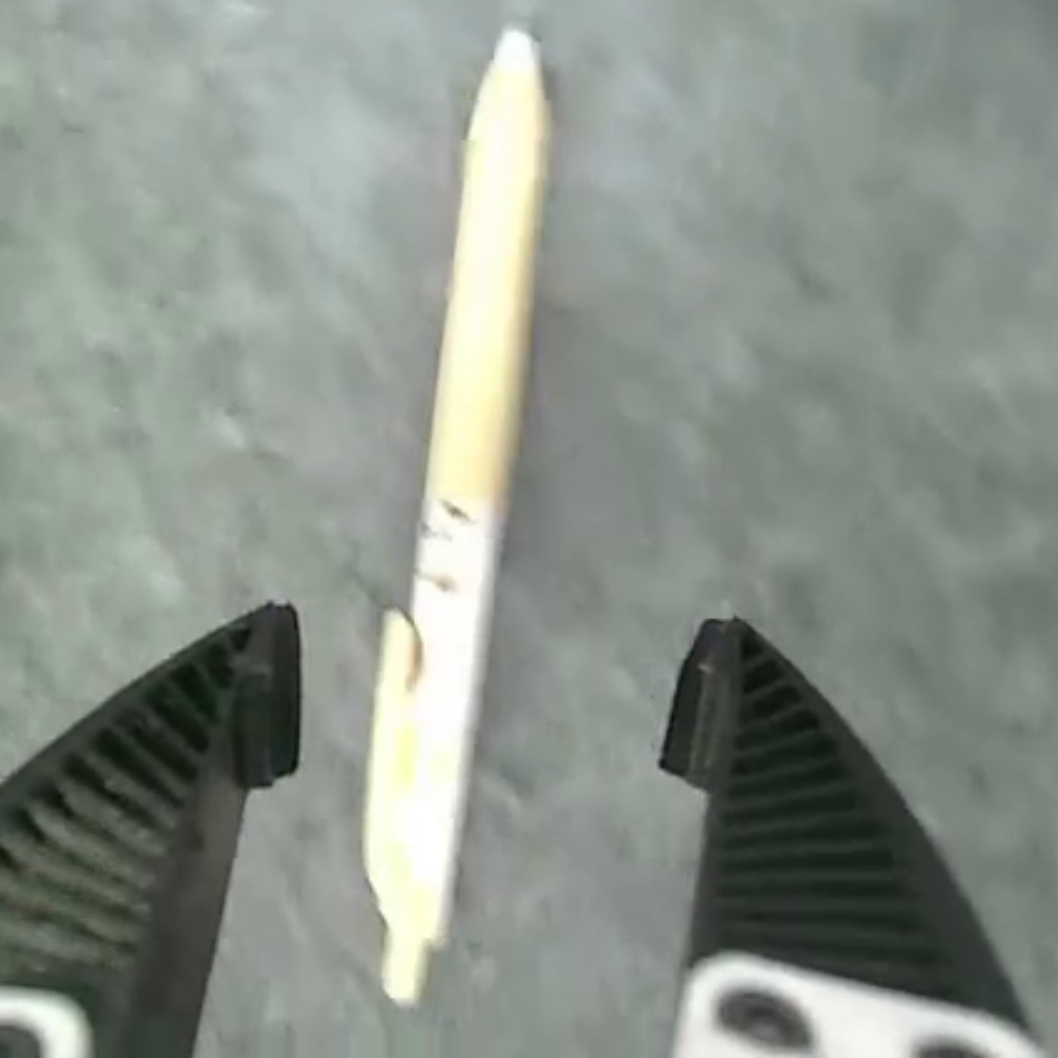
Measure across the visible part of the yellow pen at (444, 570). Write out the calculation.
Physical span ≈ 15.2 cm
Opposite edges: (386, 992), (521, 28)
Apparent span = sqrt((521 - 386)^2 + (992 - 28)^2) = 973 px
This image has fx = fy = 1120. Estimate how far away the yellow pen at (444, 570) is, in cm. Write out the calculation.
Depth = focal length * physical span / apparent span = 1120 * 15.2 / 973 = 17.5 cm
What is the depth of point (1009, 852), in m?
0.180
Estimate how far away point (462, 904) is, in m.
0.179
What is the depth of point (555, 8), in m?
0.174
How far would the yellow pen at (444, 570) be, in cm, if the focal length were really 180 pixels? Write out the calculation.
Depth = focal length * physical span / apparent span = 180 * 15.2 / 973 = 2.8 cm
